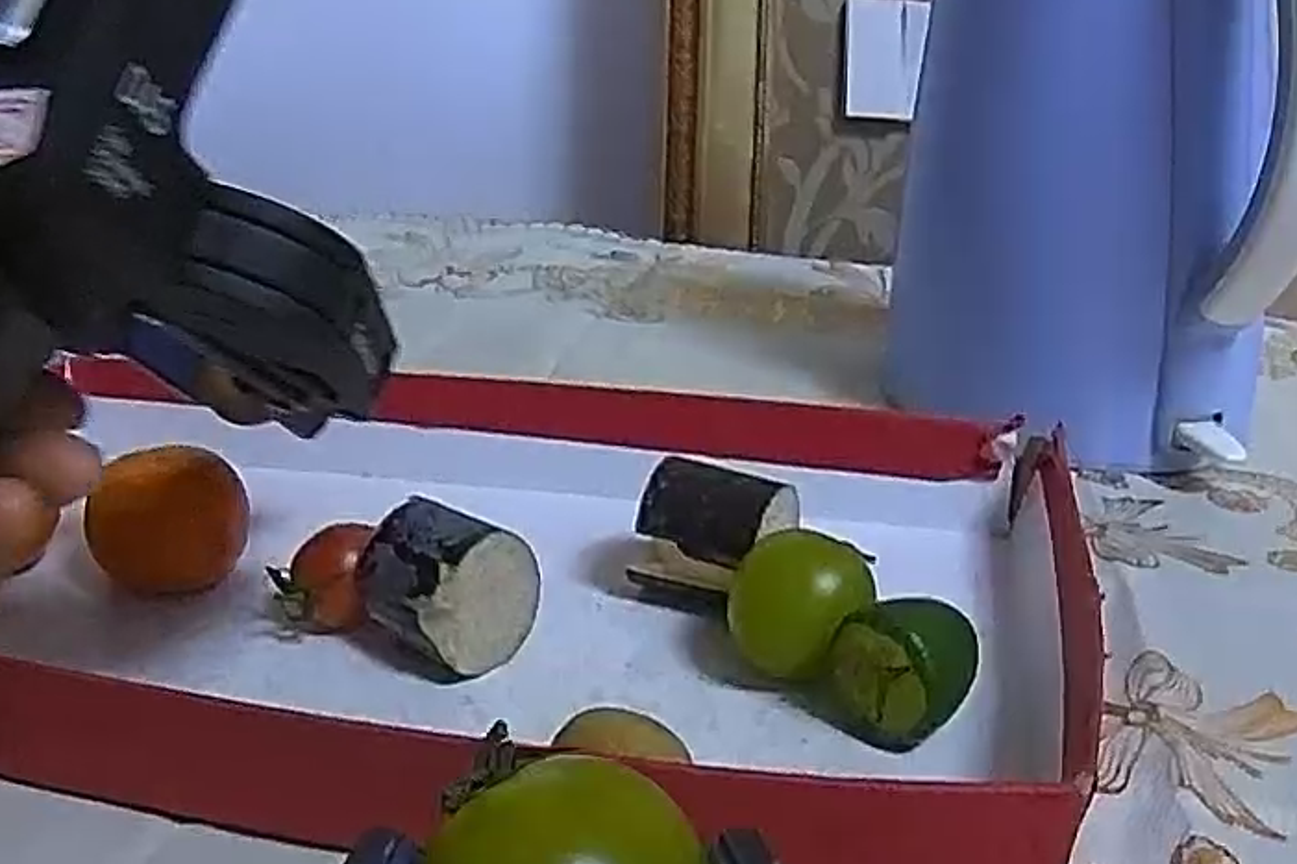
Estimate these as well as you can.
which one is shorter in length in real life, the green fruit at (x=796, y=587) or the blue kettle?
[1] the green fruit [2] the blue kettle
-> 1
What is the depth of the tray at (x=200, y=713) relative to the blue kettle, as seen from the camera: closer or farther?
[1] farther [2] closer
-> 2
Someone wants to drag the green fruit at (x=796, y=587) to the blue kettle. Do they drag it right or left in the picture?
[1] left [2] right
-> 2
